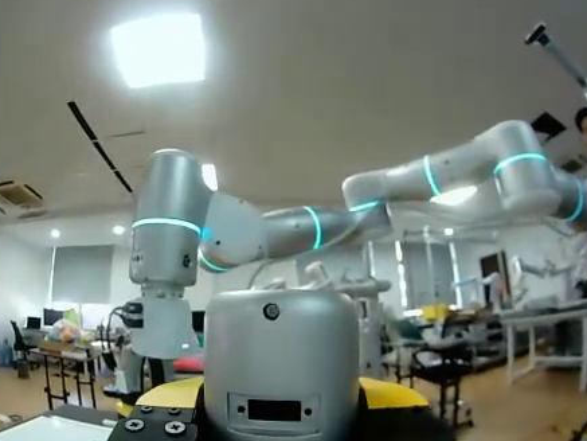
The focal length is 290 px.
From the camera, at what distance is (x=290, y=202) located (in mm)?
4149

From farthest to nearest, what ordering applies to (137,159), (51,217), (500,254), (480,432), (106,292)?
(500,254), (106,292), (51,217), (137,159), (480,432)

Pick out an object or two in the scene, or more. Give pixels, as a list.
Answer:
- probe (281, 425)

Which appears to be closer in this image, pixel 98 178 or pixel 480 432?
pixel 480 432

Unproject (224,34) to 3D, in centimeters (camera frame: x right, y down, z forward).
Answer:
(-43.4, -125.1, 155.6)

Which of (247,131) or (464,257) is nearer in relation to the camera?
(247,131)

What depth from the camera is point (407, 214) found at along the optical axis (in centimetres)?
453.9

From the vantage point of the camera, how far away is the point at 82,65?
1.406 meters

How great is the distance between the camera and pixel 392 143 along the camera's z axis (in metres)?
2.859

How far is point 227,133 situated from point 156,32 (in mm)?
1318

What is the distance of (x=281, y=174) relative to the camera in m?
3.397

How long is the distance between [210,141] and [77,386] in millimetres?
2670

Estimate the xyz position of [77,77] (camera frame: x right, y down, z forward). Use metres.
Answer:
(-1.594, -1.160, 1.484)

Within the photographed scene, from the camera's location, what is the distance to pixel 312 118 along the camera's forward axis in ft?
8.218

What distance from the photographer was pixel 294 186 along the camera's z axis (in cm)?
370.9

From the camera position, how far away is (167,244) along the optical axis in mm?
331

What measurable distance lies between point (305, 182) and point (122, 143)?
2218 millimetres

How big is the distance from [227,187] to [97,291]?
3.259 meters
